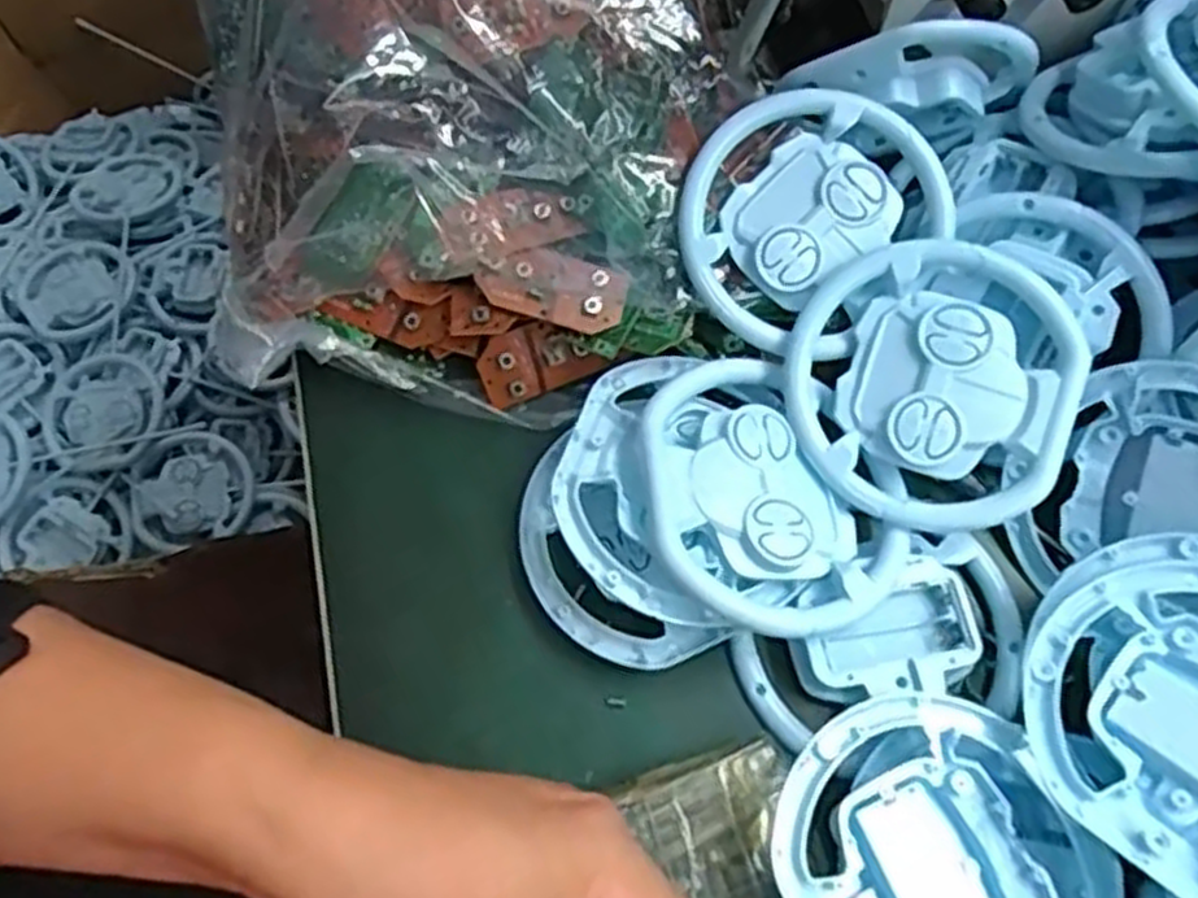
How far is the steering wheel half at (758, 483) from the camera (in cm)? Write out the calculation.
Opposite edges: (663, 385), (851, 623)
True span ≈ 11.0 cm
Span in the image = √((851 - 663)² + (623 - 385)²) = 303 px
Focal length ≈ 970 px
Distance = focal length · true span / span in the image = 970 · 11.0 / 303 = 35.2 cm
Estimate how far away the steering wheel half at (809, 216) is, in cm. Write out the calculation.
Opposite edges: (694, 294), (921, 134)
True span ≈ 10.9 cm
Span in the image = √((921 - 694)² + (294 - 134)²) = 278 px
Distance = focal length · true span / span in the image = 970 · 10.9 / 278 = 38.0 cm
